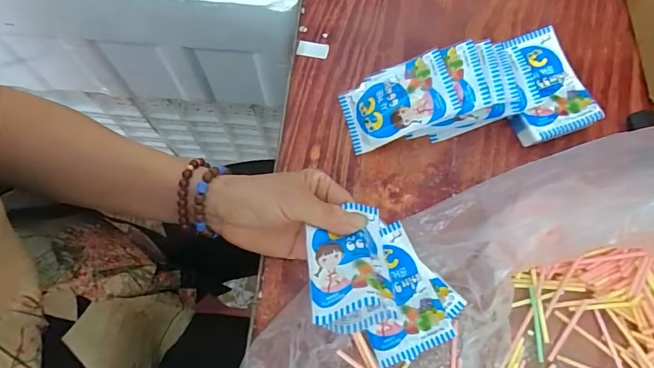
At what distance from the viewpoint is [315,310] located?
269mm

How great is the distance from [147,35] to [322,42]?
220 millimetres

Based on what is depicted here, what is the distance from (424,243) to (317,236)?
10.5 cm

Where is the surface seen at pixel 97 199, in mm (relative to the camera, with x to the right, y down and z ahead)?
(-192, 13, 353)

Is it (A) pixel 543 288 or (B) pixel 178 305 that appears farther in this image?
(B) pixel 178 305

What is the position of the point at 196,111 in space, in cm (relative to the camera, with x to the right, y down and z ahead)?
(-23.5, -12.9, 75.8)

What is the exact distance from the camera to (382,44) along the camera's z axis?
17.53 inches

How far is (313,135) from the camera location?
41.8cm

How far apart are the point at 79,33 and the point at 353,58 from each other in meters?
0.34

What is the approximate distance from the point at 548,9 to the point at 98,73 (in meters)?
0.58

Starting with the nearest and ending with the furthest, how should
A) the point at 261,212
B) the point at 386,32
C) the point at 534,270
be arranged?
the point at 261,212 → the point at 534,270 → the point at 386,32

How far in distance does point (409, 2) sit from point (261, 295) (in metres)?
0.34

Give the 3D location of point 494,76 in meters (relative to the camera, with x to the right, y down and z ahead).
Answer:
(0.156, -0.100, 0.393)

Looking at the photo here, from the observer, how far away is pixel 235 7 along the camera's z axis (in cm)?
44.8

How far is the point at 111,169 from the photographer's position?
1.126 feet

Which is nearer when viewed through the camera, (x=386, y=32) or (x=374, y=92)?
(x=374, y=92)

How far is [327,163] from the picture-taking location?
0.41 meters

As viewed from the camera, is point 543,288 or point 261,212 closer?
point 261,212

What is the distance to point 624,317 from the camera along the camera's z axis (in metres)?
0.36

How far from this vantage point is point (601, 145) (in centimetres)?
31.5

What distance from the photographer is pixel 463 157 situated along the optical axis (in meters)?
0.41

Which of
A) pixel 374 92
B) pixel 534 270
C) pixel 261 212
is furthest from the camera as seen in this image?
pixel 374 92

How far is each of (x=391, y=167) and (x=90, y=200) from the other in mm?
265
